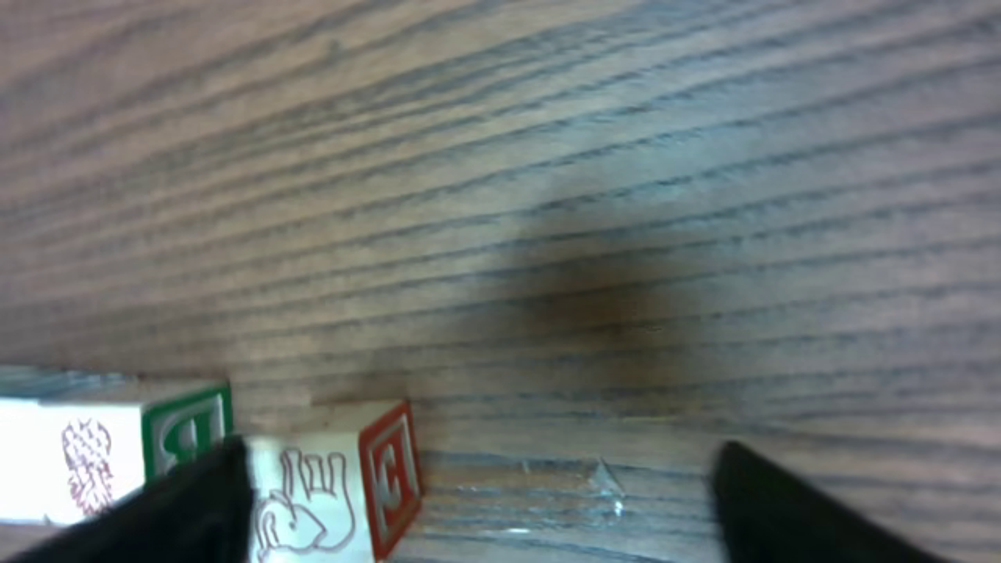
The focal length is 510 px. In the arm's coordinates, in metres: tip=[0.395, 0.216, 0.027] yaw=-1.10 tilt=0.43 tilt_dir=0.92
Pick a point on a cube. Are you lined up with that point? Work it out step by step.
Cube: pixel (99, 430)
Going straight down, the gripper lands at: (522, 412)
Gap right in the image: about -0.098 m
Gap up in the image: about -0.003 m
Image right, in the arm's axes = (cos(yaw), sin(yaw)) = (cos(-1.10), sin(-1.10)) = (0.454, -0.891)
Image up, in the arm's axes = (-sin(yaw), cos(yaw)) = (0.891, 0.454)
Move = gap right * image right + gap up * image up = -0.098 * (0.454, -0.891) + (-0.003) * (0.891, 0.454) = (-0.047, 0.086) m
Target = tip + move = (0.395, 0.216) + (-0.047, 0.086) = (0.348, 0.302) m
Length of the move = sqrt((-0.047)^2 + 0.086^2) = 0.098 m
Lined up (within 0.02 m)? 0.098 >= 0.02, so no
